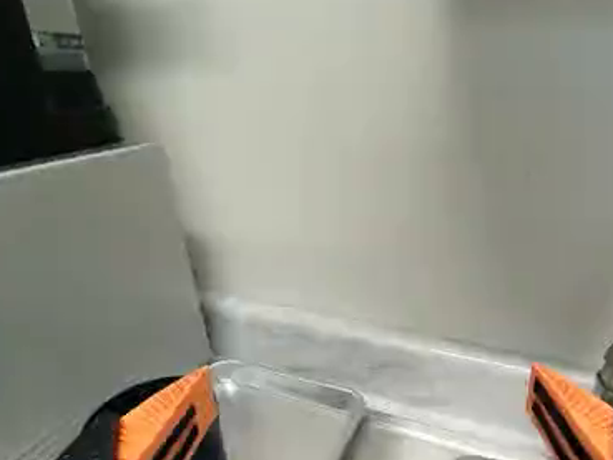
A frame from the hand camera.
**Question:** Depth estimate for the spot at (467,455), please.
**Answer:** Roughly 39.2 cm.

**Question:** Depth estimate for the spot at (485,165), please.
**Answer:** That's 37.6 cm.

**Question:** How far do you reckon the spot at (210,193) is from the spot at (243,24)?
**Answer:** They're about 20.2 cm apart.

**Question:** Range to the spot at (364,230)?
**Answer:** The depth is 46.3 cm.

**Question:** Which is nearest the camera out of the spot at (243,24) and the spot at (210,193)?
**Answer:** Going with the spot at (243,24).

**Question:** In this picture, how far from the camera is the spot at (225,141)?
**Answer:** The camera is 51.7 cm from the spot at (225,141).

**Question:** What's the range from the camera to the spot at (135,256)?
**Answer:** It's roughly 44.9 cm from the lens.

